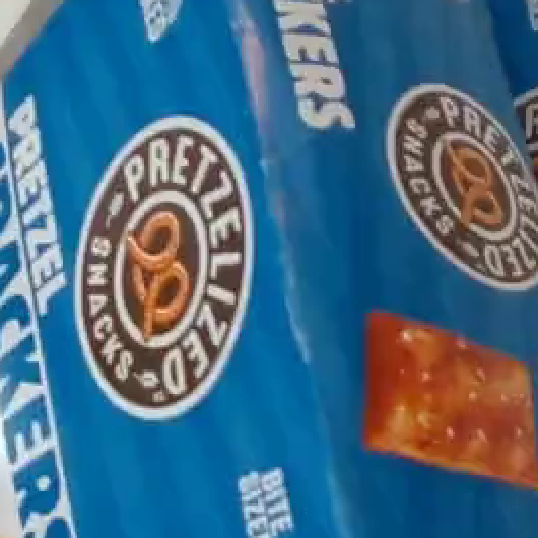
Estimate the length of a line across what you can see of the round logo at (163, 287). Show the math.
Actual size ≈ 5.7 cm
Opposite edges: (156, 419), (173, 117)
Size in the image = √((173 − 156)² + (419 − 117)²) = 302 px
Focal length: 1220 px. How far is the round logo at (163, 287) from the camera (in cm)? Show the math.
Distance = focal length × actual size / size in the image = 1220 × 5.7 / 302 = 23.0 cm
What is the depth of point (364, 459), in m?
0.191
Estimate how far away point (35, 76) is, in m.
0.274
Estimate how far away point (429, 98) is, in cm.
22.6
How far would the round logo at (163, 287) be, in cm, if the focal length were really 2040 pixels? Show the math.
Distance = focal length × actual size / size in the image = 2040 × 5.7 / 302 = 38.5 cm
